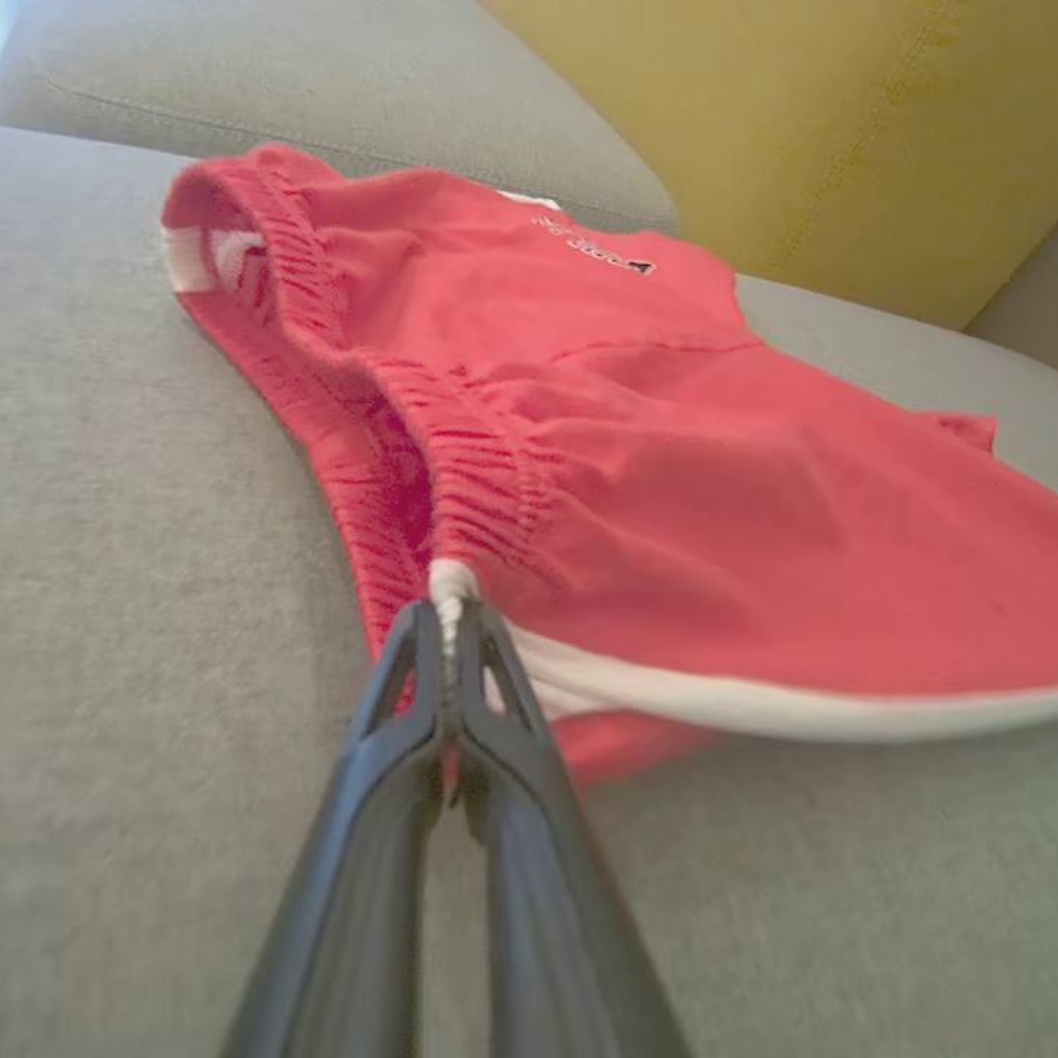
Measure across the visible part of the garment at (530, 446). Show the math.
True size ≈ 28.0 cm
Endpoints: (165, 228), (1000, 728)
Apparent size = sqrt((1000 - 165)^2 + (728 - 228)^2) = 973 px
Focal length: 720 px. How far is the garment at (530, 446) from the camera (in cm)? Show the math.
Depth = focal length * true size / apparent size = 720 * 28.0 / 973 = 20.7 cm
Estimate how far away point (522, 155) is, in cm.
56.9
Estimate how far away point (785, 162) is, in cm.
60.4
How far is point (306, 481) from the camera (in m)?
0.188
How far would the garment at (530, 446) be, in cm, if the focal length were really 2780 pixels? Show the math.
Depth = focal length * true size / apparent size = 2780 * 28.0 / 973 = 80.0 cm
